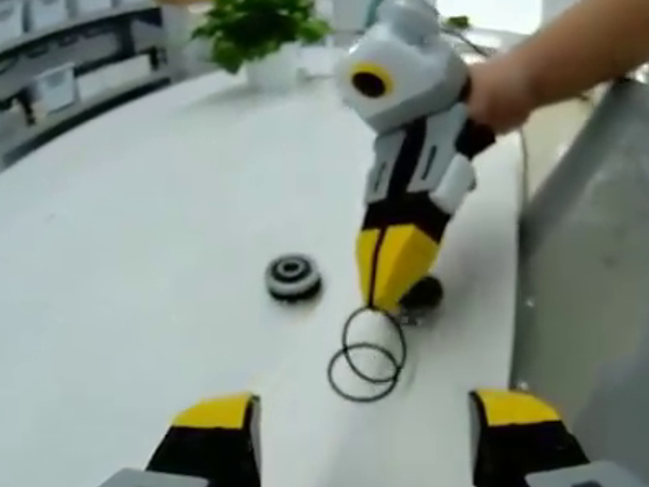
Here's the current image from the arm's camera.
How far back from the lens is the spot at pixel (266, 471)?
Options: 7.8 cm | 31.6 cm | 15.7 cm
15.7 cm

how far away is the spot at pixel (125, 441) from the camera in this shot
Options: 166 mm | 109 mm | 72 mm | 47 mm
166 mm

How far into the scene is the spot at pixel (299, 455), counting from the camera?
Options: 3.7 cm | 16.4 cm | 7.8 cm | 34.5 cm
16.4 cm

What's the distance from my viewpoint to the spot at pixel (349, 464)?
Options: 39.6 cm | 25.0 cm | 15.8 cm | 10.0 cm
15.8 cm

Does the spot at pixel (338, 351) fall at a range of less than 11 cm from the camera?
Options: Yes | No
No

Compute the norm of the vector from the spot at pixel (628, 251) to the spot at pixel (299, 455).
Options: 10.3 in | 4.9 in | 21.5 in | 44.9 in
10.3 in

